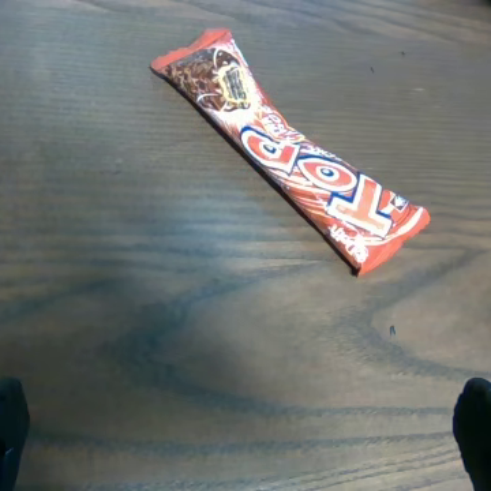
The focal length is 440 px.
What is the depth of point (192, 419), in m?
0.188
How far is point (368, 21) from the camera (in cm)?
33.7
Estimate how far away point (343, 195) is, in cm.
23.2
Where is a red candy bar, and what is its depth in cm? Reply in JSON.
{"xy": [296, 172], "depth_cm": 23.5}
